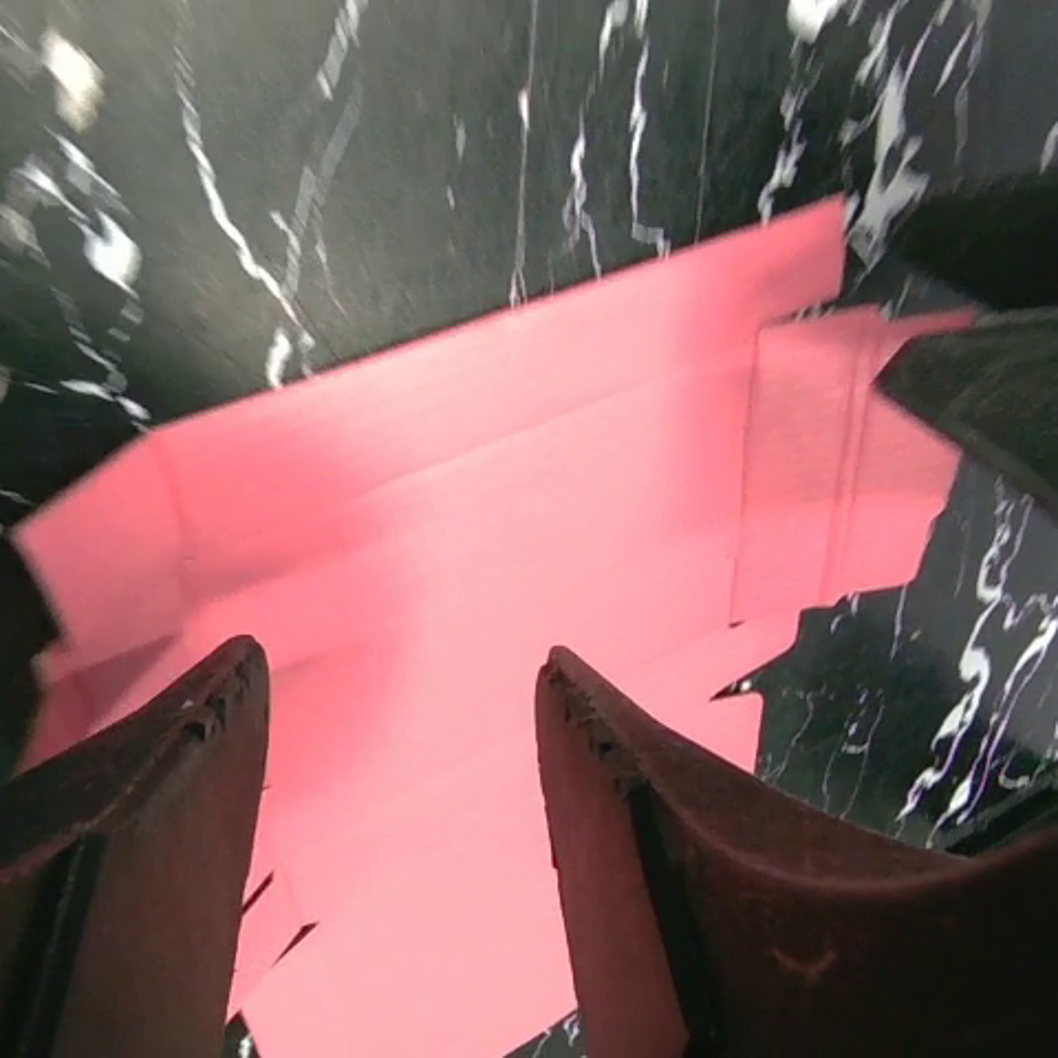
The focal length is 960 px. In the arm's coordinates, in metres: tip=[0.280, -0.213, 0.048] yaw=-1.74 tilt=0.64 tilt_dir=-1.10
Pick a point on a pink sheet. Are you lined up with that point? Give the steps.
Pink sheet: at (607, 479)
Where the gripper would land if it went straight down: (318, 570)
Error right in the image ≈ 0.064 m
Error up in the image ≈ 0.003 m
Image right, in the arm's axes = (cos(yaw), sin(yaw)) = (cos(-1.74), sin(-1.74)) = (-0.168, -0.986)
Image up, in the arm's axes = (-sin(yaw), cos(yaw)) = (0.986, -0.168)
Move = error right × image right + error up × image up = 0.064 × (-0.168, -0.986) + 0.003 × (0.986, -0.168) = (-0.008, -0.064) m
Target = tip + move = (0.280, -0.213) + (-0.008, -0.064) = (0.272, -0.277) m
Length of the move = √((-0.008)² + (-0.064)²) = 0.064 m
Lined up (within 0.02 m)? 0.064 ≥ 0.02, so no
